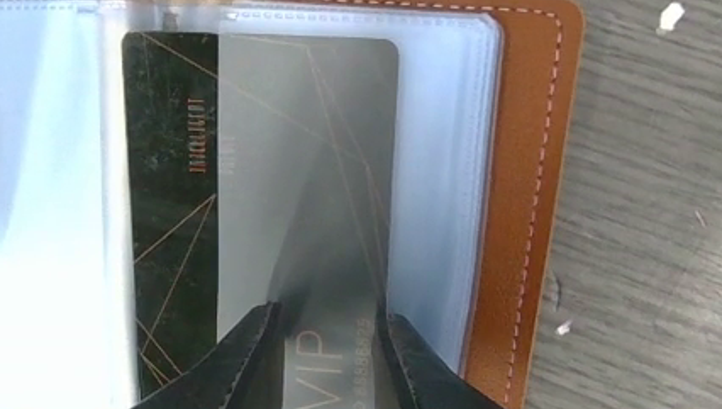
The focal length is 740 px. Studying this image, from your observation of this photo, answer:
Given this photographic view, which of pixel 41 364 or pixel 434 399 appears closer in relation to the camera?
pixel 434 399

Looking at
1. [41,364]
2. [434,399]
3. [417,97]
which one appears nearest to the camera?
[434,399]

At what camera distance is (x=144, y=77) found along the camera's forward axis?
0.478 ft

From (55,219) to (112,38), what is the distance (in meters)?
0.04

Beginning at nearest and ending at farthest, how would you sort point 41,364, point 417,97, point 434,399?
point 434,399 → point 417,97 → point 41,364

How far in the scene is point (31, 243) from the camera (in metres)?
0.16

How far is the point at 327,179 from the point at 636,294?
65mm

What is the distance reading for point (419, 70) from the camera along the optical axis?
0.455 ft

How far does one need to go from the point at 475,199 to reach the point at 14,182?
0.329 ft

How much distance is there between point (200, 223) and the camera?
0.15 meters

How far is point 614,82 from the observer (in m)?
0.14

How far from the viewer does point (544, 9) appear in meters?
0.14

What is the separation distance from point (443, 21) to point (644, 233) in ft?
0.18

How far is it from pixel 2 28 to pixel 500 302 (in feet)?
0.39

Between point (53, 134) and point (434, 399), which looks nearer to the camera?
point (434, 399)

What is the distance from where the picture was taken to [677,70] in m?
0.14

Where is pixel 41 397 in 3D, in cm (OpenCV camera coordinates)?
(-7.6, 4.6, 16.8)

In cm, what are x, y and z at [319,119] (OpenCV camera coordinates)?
(-0.8, -1.6, 14.2)

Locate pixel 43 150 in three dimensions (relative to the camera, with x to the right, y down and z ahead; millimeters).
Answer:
(-69, -12, 156)

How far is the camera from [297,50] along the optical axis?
14.0 cm

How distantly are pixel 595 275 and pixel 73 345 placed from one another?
11.4cm

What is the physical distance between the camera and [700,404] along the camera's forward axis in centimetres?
14.6
